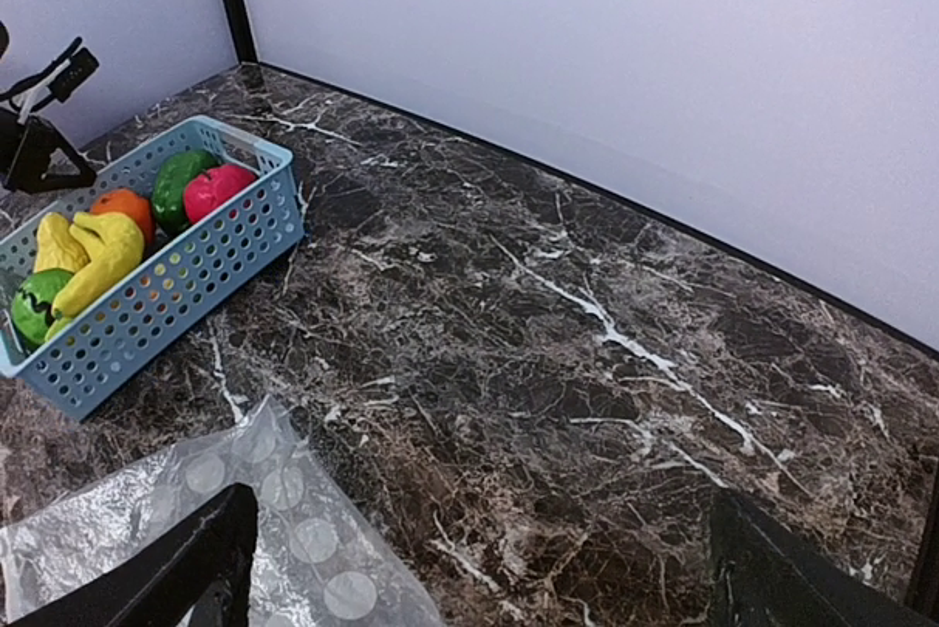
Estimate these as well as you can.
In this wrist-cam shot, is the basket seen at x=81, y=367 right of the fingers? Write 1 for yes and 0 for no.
0

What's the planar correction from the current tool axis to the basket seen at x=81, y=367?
left by 29.7 cm, down by 12.1 cm

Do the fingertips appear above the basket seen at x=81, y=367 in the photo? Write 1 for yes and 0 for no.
0

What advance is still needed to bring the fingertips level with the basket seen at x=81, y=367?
18.2 cm

